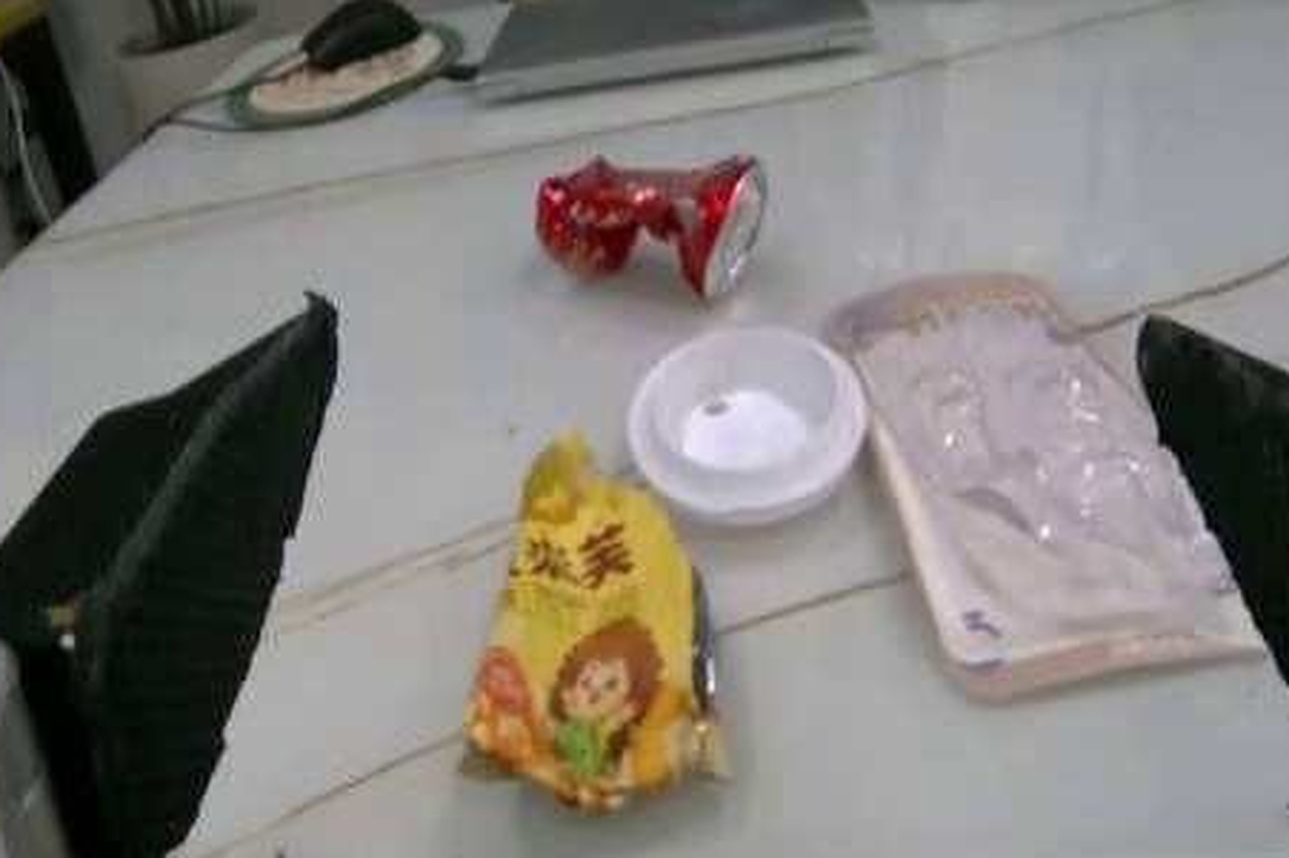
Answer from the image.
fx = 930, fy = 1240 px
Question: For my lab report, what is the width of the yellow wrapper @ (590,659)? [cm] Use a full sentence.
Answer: To fit around the yellow wrapper @ (590,659), the fingers should spread 6.5 centimetres.

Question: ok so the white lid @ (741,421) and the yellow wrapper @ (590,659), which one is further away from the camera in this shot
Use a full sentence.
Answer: Comparing how far the white lid @ (741,421) and the yellow wrapper @ (590,659) are from the camera, the farther is the white lid.

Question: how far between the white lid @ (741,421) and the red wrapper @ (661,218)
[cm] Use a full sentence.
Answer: Taking depth into account, the white lid @ (741,421) and the red wrapper @ (661,218) are 10.4 centimetres apart.

